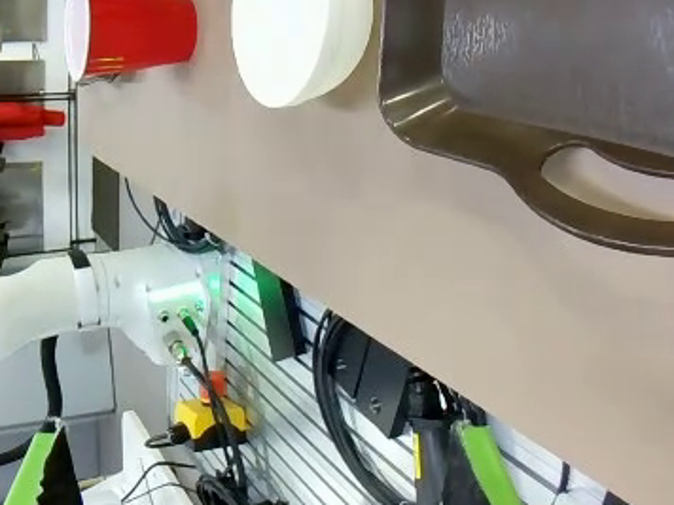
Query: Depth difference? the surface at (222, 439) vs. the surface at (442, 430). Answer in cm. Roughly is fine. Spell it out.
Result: Thirty-seven centimetres.
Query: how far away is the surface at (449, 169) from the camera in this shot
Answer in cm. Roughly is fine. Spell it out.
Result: Thirty-five centimetres.
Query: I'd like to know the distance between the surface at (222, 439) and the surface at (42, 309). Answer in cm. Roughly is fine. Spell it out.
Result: Thirty centimetres.
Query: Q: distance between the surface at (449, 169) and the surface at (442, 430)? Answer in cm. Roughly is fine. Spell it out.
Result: Twenty-five centimetres.
